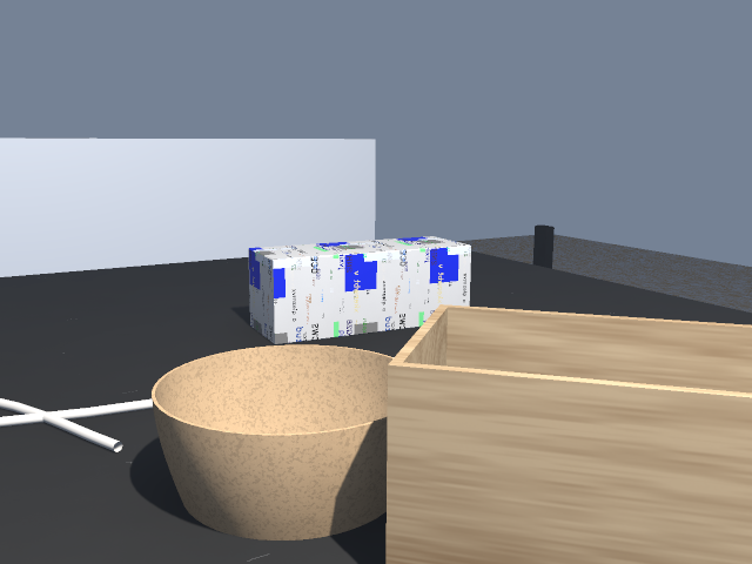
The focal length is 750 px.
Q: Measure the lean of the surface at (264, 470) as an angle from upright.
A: ~9 degrees
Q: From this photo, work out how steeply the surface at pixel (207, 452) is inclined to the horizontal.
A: ~83 degrees
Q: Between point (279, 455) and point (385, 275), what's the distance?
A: ~301 millimetres
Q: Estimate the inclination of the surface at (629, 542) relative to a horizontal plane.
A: ~90 degrees
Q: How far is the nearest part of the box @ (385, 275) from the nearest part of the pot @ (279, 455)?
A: ~154 millimetres
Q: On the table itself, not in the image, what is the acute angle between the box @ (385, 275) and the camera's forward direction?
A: ~63 degrees
